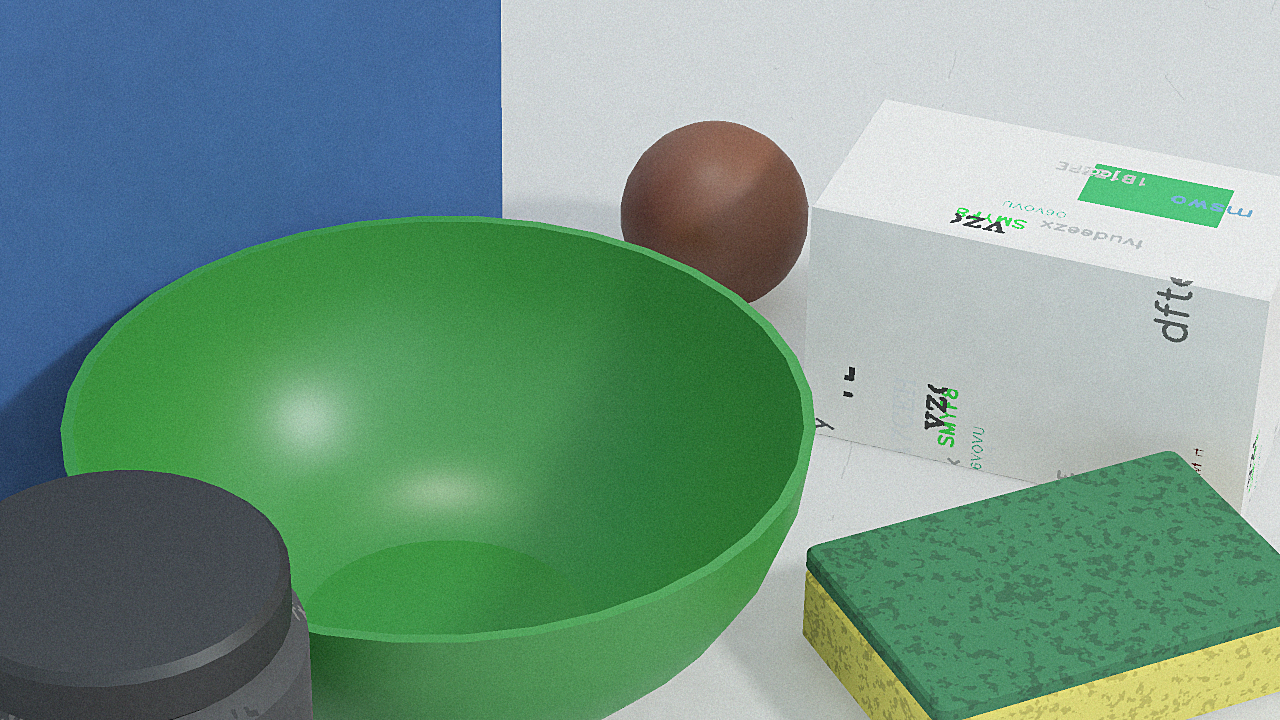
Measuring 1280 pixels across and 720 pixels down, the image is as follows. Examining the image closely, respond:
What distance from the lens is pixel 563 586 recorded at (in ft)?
3.054

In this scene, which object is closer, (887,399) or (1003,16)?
(887,399)

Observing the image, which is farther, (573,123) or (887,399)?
(573,123)

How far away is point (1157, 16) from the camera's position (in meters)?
1.217

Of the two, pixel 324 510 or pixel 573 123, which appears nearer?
pixel 324 510

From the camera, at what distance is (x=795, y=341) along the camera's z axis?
1.040 m

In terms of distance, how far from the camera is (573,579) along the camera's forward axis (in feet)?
3.060

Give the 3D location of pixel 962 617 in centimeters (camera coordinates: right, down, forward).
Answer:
(8.2, 6.5, 88.1)

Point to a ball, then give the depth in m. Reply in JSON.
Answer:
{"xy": [719, 205], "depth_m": 1.017}

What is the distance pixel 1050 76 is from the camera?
3.869ft

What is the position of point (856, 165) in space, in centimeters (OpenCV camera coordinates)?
(6.1, -5.5, 97.6)

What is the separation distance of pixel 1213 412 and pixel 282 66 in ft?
0.882

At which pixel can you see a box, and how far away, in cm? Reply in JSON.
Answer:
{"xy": [1044, 302], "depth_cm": 94.7}

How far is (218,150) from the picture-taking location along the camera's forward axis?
92.1 centimetres

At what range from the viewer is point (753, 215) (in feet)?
3.343

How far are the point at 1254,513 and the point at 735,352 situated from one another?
0.160m

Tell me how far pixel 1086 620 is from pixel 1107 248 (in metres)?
0.114

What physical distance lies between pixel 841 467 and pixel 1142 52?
0.902 ft

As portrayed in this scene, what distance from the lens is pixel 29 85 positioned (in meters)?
0.867
